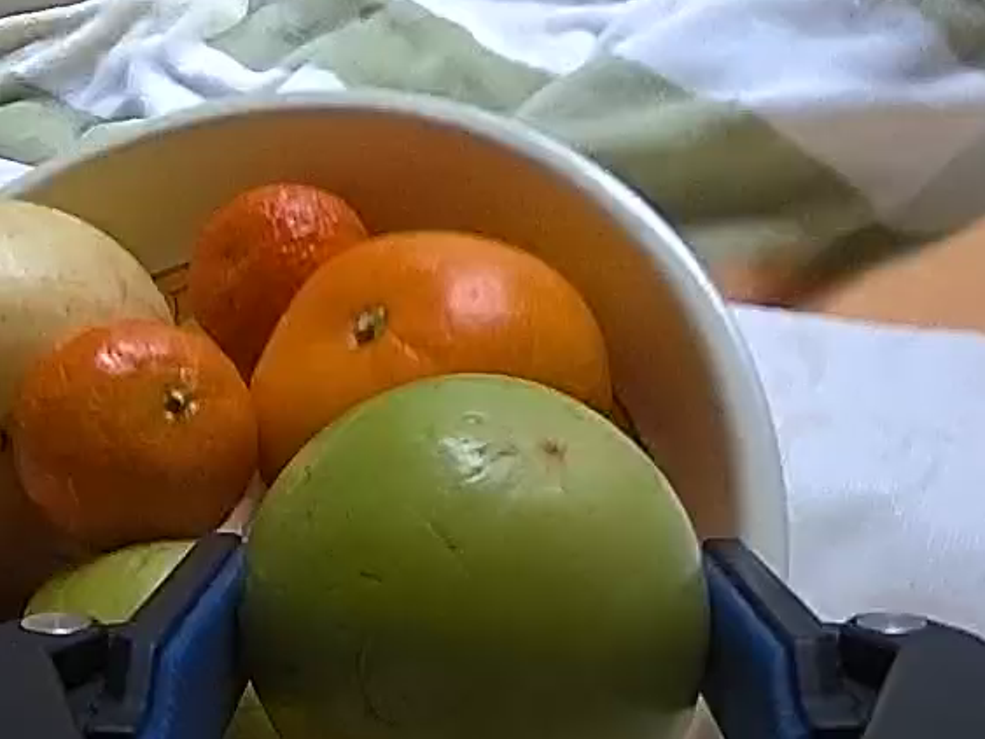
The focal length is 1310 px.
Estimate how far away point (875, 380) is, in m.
0.24
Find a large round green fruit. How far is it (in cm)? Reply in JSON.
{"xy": [471, 603], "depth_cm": 11.3}
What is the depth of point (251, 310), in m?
0.23
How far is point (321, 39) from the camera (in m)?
0.61
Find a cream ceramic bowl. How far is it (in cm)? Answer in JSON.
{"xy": [718, 324], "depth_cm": 19.8}
